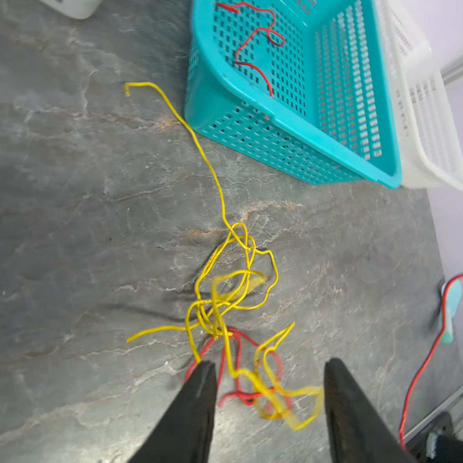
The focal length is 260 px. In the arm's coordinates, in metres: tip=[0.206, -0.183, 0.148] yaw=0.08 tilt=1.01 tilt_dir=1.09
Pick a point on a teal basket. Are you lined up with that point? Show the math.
Teal basket: at (318, 79)
Where the gripper would land, going straight down: (142, 352)
Error right in the picture ≈ 0.202 m
Error up in the picture ≈ 0.355 m
Picture right, in the arm's axes = (cos(yaw), sin(yaw)) = (cos(0.08), sin(0.08)) = (0.997, 0.080)
Picture up, in the arm's axes = (-sin(yaw), cos(yaw)) = (-0.080, 0.997)
Move = error right * picture right + error up * picture up = 0.202 * (0.997, 0.080) + 0.355 * (-0.080, 0.997) = (0.173, 0.370) m
Goal = tip + move = (0.206, -0.183) + (0.173, 0.370) = (0.379, 0.187) m
Distance to move = sqrt(0.173^2 + 0.370^2) = 0.408 m
Lined up (within 0.02 m)? 0.408 >= 0.02, so no
